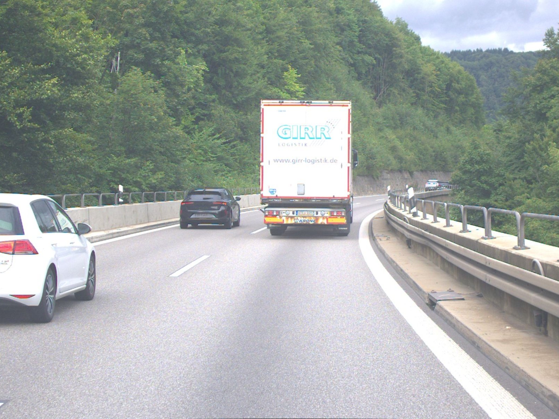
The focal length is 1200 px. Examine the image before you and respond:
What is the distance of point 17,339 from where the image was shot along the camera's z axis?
11784 millimetres

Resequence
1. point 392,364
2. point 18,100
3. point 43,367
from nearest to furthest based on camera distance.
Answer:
point 43,367 → point 392,364 → point 18,100

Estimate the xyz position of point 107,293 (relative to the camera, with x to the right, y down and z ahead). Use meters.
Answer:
(-2.41, 1.17, 16.72)

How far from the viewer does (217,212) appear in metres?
39.7

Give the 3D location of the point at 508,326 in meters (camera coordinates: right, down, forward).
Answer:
(2.34, 1.19, 12.21)

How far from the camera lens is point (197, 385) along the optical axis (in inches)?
361

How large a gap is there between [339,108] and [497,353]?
73.5 ft

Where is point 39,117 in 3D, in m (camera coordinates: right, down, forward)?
(-8.25, -3.14, 41.11)

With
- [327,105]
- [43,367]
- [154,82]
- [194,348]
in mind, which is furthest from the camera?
[154,82]

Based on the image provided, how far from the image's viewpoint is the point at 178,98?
202 feet

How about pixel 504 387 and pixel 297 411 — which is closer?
pixel 297 411

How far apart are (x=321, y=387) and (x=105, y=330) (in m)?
3.91

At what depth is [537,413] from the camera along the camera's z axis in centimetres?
817

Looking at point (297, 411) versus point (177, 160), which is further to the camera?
point (177, 160)

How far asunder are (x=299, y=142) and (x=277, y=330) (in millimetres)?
20377

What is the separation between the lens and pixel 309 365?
1029 cm

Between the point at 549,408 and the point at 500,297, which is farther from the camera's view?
the point at 500,297

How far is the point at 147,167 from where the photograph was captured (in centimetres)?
5582

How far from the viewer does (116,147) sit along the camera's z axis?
5596 cm

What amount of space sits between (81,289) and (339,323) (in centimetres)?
322

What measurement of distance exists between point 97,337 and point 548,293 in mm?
4443

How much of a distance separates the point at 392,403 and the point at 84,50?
103 feet

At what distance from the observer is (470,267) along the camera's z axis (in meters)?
16.0
